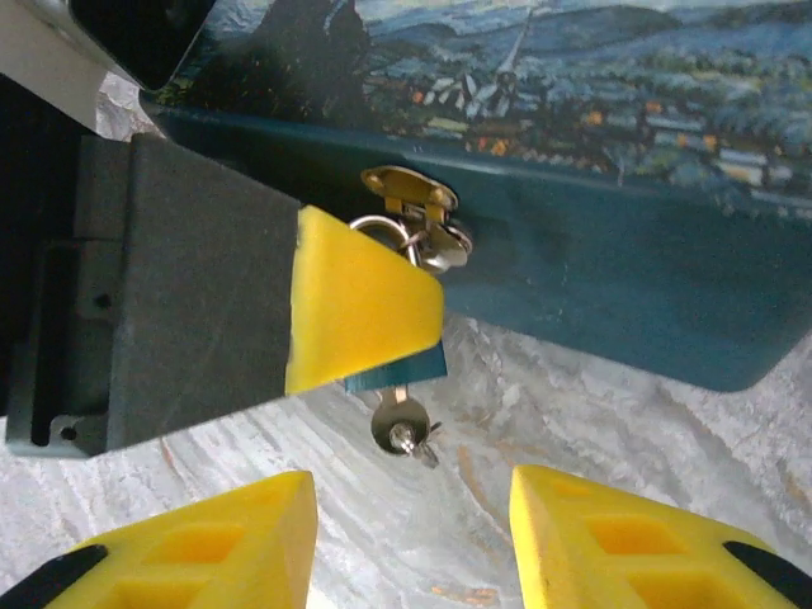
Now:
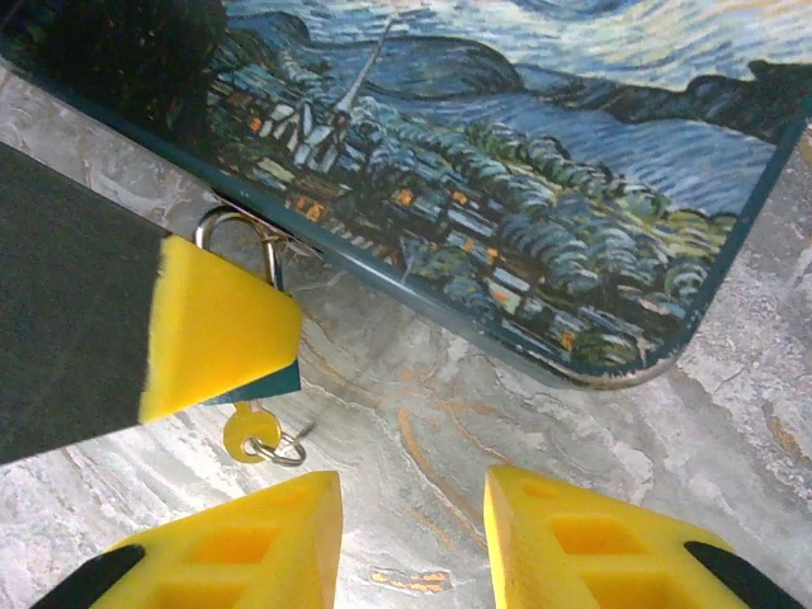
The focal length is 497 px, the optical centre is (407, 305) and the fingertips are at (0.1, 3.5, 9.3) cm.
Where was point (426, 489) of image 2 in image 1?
[480, 516]
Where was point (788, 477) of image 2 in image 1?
[799, 526]
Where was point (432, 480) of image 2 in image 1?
[485, 508]
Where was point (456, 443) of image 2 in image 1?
[505, 475]
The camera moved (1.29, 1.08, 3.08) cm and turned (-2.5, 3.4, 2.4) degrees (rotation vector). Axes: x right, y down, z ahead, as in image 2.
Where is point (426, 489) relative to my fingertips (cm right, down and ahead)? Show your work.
Match in image 1: (480, 516)
Lens distortion: small
Without the rotation = (480, 516) rotated by (2.5, -3.4, -2.4) degrees = (457, 487)
Disparity in x = 457 - 426 = 31 px
Pixels from centre = 457 - 407 = 50 px
Depth = (focal length × move right - pixels from centre × move ahead) / disparity = (497 × 1.29 - 50 × 3.08) / 31 = (641.13 - 154) / 31 = 487.13 / 31 = 15.7 cm
Right of the camera = (x - centre x) × depth / focal length = (426 - 407) × 15.7 / 497 = 0.6 cm
Down from the camera = (y - centre y) × depth / focal length = (489 - 305) × 15.7 / 497 = 5.8 cm
From the fingertips = (right, down, depth) - fingertips = (0.6, 5.8, 15.7) - (0.1, 3.5, 9.3) = (0.5, 2.3, 6.4) cm
Would the fingertips close on that exact spot? no
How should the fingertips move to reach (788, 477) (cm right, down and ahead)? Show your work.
Match in image 1: (799, 526)
Lens distortion: small
Without the rotation = (799, 526) rotated by (2.5, -3.4, -2.4) degrees = (755, 477)
Disparity in x = 755 - 788 = -33 px
Pixels from centre = 755 - 407 = 348 px
Depth = (focal length × move right - pixels from centre × move ahead) / disparity = (497 × 1.29 - 348 × 3.08) / (-33) = (641.13 - 1071.84) / (-33) = -430.71 / (-33) = 13.1 cm
Right of the camera ≈ 10.2 cm
Down from the camera ≈ 4.6 cm
From the fingertips = (right, down, depth) - fingertips = (10.2, 4.6, 13.1) - (0.1, 3.5, 9.3) = (10.1, 1.1, 3.8) cm
Would the fingertips close on that exact spot? no
